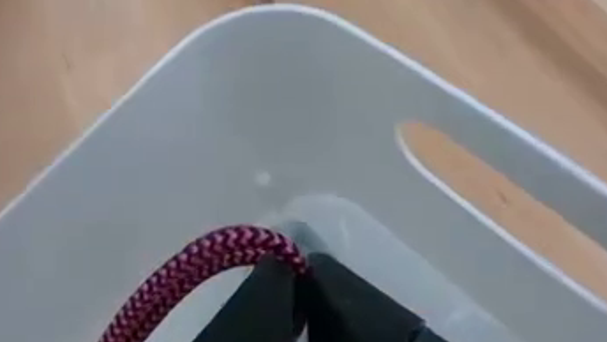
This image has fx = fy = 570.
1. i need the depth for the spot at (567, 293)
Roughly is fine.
16 cm.
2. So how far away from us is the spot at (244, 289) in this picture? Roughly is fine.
9 cm.
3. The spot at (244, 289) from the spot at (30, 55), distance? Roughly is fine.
19 cm.
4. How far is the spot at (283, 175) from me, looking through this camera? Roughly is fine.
18 cm.
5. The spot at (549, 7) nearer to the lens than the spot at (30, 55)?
Yes.
